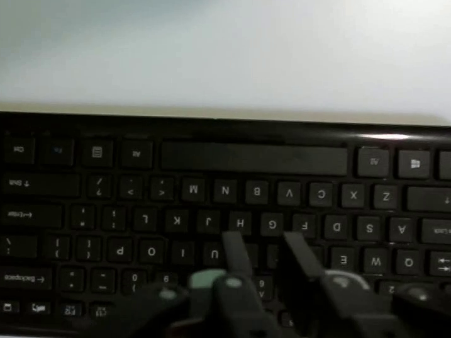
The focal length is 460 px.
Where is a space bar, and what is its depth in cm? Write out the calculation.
Location: (200, 156)
Endpoints: (161, 155), (347, 161)
Size in the image = sqrt((347 - 161)**2 + (161 - 155)**2) = 186 px
Actual size ~ 11.0 cm
Depth = focal length * actual size / size in the image = 460 * 11.0 / 186 = 27.2 cm
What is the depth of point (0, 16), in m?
0.29
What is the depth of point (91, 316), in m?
0.28
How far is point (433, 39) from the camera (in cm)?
28.3
